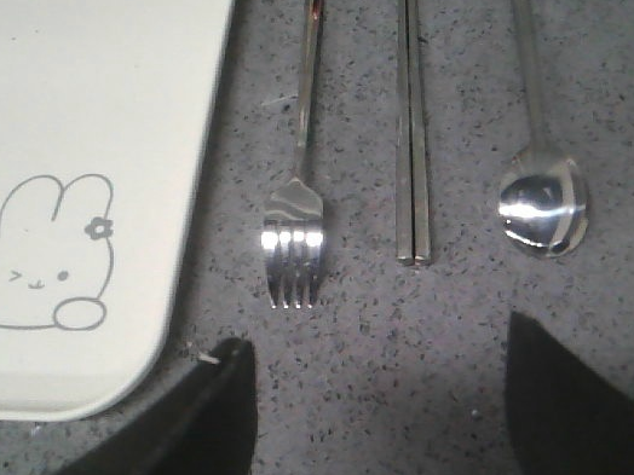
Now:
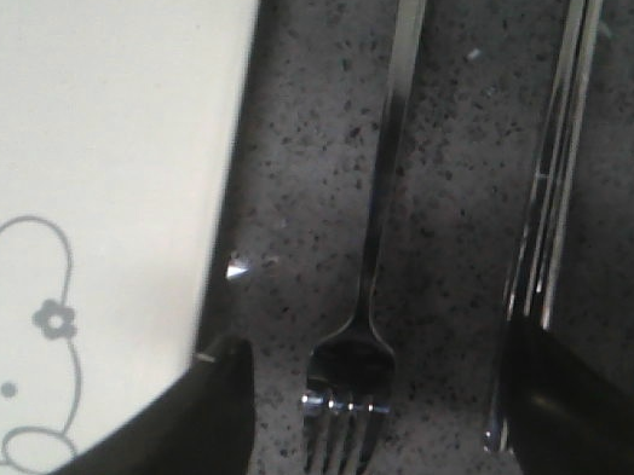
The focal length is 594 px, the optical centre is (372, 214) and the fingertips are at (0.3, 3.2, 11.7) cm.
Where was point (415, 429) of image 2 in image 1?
[350, 266]
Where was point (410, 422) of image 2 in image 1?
[346, 262]
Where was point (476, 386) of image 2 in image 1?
[388, 232]
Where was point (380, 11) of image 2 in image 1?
[295, 53]
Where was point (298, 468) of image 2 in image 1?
[267, 304]
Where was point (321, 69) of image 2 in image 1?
[264, 82]
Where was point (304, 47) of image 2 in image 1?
[253, 74]
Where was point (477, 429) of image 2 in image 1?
[394, 259]
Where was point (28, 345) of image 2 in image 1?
[79, 246]
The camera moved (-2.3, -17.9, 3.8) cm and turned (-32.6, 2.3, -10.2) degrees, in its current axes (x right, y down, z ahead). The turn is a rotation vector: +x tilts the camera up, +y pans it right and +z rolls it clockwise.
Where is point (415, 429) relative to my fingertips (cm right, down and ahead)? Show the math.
Same point in image 1: (350, 266)
Lens distortion: small
Corrected for the turn = (350, 266) rotated by (32.6, -2.3, 10.2) degrees = (345, -103)
Disparity in y = -103 - 429 = -532 px
Pixels from centre = -103 - 214 = -317 px
Depth = (focal length * move down - pixels from centre * move ahead) / disparity = (594 * (-17.9) - (-317) * 3.8) / (-532) = (-10632.6 - (-1204.6)) / (-532) = -9428 / (-532) = 17.7 cm
Right of the camera = (x - centre x) * depth / focal length = (415 - 372) * 17.7 / 594 = 1.3 cm
Down from the camera = (y - centre y) * depth / focal length = (429 - 214) * 17.7 / 594 = 6.4 cm
Offset = (right, down, depth) - fingertips = (1.3, 6.4, 17.7) - (0.3, 3.2, 11.7) = (1.0, 3.2, 6.0) cm
Would the fingertips close on that exact spot? no
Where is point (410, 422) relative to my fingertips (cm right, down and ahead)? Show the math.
Same point in image 1: (346, 262)
Lens distortion: small
Corrected for the turn = (346, 262) rotated by (32.6, -2.3, 10.2) degrees = (341, -109)
Disparity in y = -109 - 422 = -531 px
Pixels from centre = -109 - 214 = -323 px
Depth = (focal length * move down - pixels from centre * move ahead) / disparity = (594 * (-17.9) - (-323) * 3.8) / (-531) = (-10632.6 - (-1227.4)) / (-531) = -9405.2 / (-531) = 17.7 cm
Right of the camera = (x - centre x) * depth / focal length = (410 - 372) * 17.7 / 594 = 1.1 cm
Down from the camera = (y - centre y) * depth / focal length = (422 - 214) * 17.7 / 594 = 6.2 cm
Offset = (right, down, depth) - fingertips = (1.1, 6.2, 17.7) - (0.3, 3.2, 11.7) = (0.8, 3.0, 6.0) cm
Would the fingertips close on that exact spot? no
